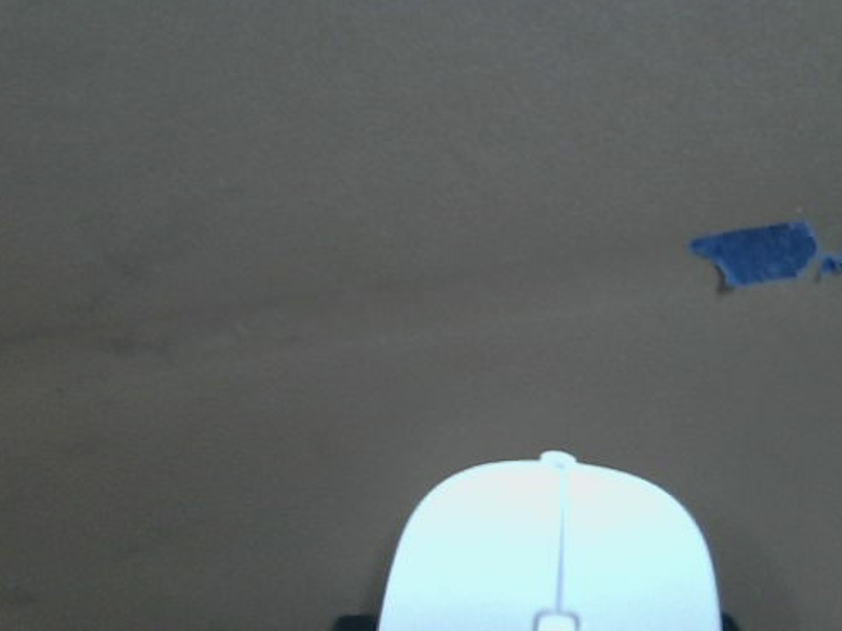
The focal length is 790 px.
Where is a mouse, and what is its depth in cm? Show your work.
Position in the image: (551, 541)
Edges: (400, 540), (705, 540)
Apparent size = 705 - 400 = 305 px
Real size ≈ 5.0 cm
Depth = focal length * real size / apparent size = 790 * 5.0 / 305 = 13.0 cm
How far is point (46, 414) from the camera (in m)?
0.146
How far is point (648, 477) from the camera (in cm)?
14.6
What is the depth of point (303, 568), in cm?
14.8
